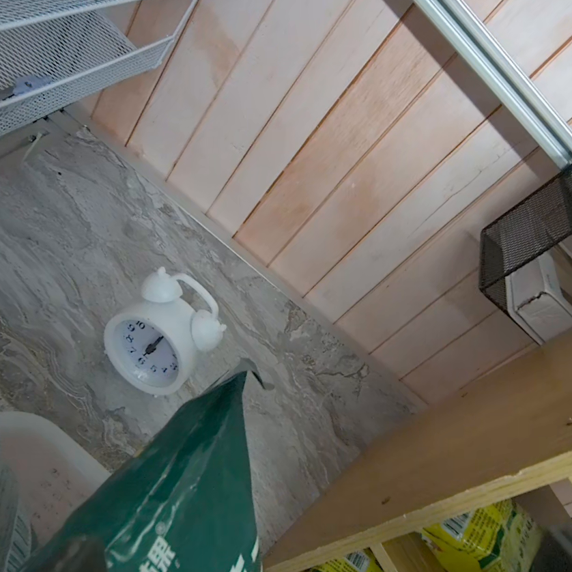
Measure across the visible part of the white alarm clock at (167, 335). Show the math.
True size: about 7.1 cm
Opposite edges: (134, 305), (196, 361)
Apparent size = sqrt((196 - 134)^2 + (361 - 305)^2) = 84 px
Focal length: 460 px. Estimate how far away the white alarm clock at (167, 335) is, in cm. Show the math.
Distance from the camera = focal length * true size / apparent size = 460 * 7.1 / 84 = 38.9 cm
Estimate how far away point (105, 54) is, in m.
0.52
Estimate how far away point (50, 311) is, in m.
0.43
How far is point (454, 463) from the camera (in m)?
0.32
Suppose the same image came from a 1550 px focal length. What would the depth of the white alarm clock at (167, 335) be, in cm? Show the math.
Distance from the camera = focal length * true size / apparent size = 1550 * 7.1 / 84 = 131.0 cm
